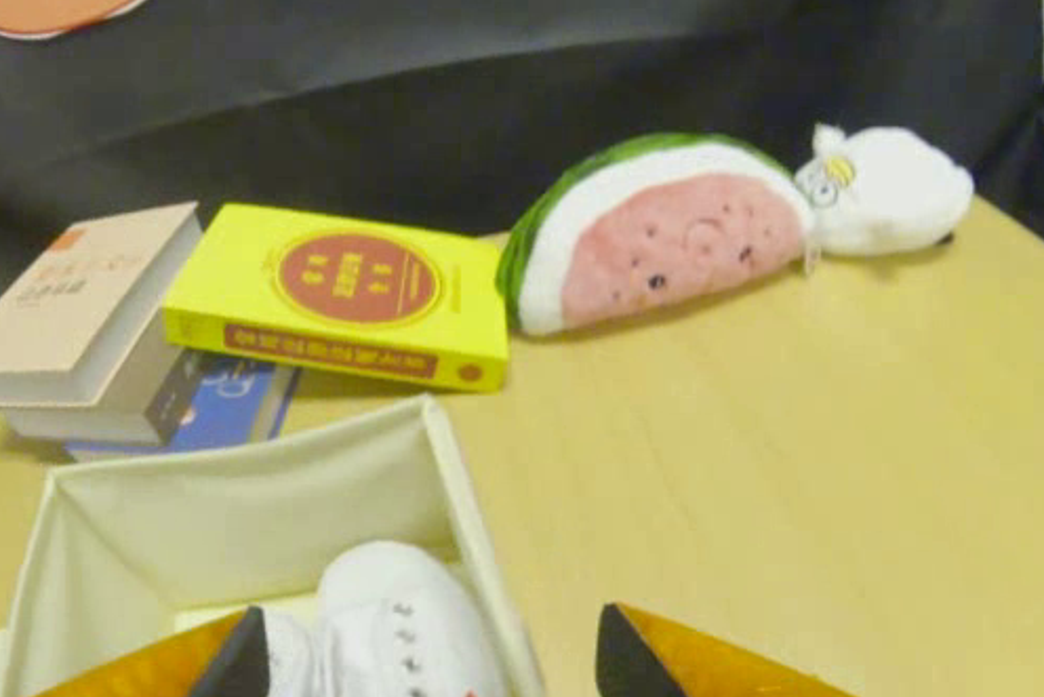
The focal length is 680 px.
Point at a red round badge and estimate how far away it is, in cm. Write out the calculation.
Position in the image: (356, 276)
Edge pixels: (279, 270), (438, 287)
Size in pixels = √((438 − 279)² + (287 − 270)²) = 160 px
Real size ≈ 13.1 cm
Depth = focal length × real size / size in pixels = 680 × 13.1 / 160 = 55.7 cm
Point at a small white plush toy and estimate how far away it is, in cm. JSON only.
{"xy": [880, 182], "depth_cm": 53.7}
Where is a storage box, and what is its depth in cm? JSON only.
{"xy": [188, 535], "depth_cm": 30.3}
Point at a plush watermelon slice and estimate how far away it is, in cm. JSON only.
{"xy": [674, 220], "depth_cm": 51.3}
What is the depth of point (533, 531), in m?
0.410
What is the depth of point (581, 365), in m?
0.547
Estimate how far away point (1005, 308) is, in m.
0.494
